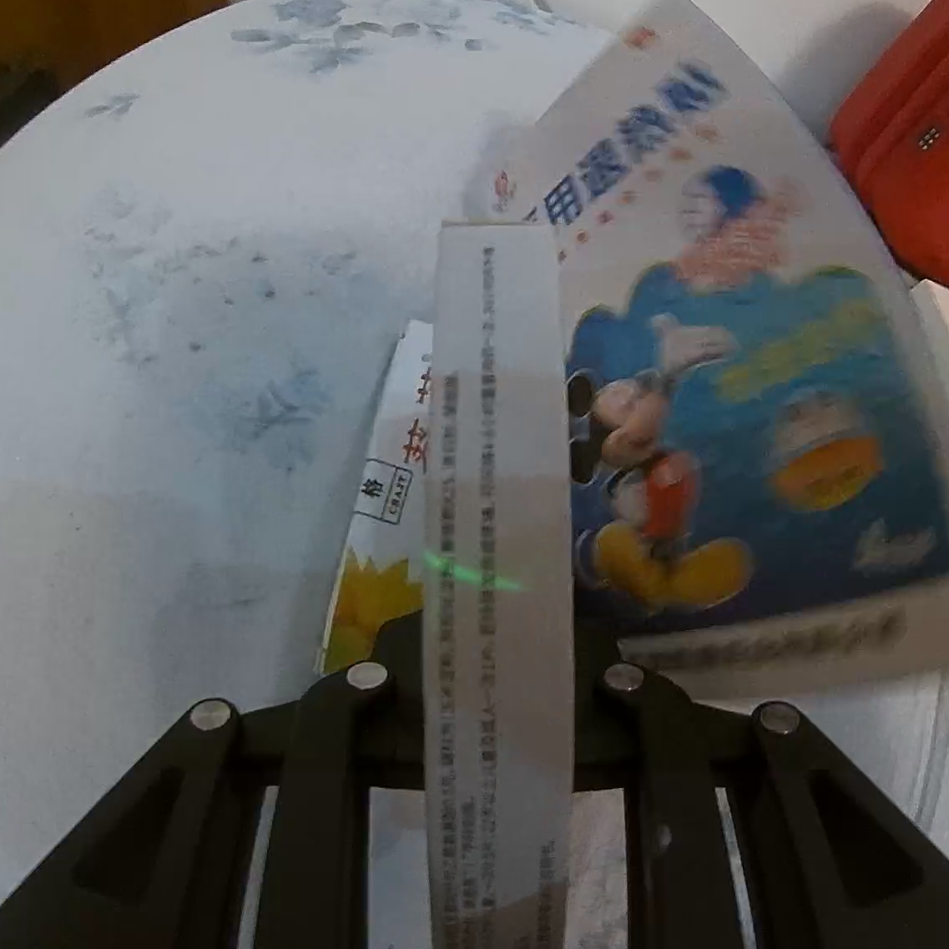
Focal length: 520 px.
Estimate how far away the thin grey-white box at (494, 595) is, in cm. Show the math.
Physical size: about 1.9 cm
Edges: (425, 595), (572, 595)
Apparent size = 572 - 425 = 147 px
Distance = focal length * physical size / apparent size = 520 * 1.9 / 147 = 6.7 cm
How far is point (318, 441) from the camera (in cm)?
13.7
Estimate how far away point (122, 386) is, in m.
0.127
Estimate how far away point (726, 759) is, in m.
0.061
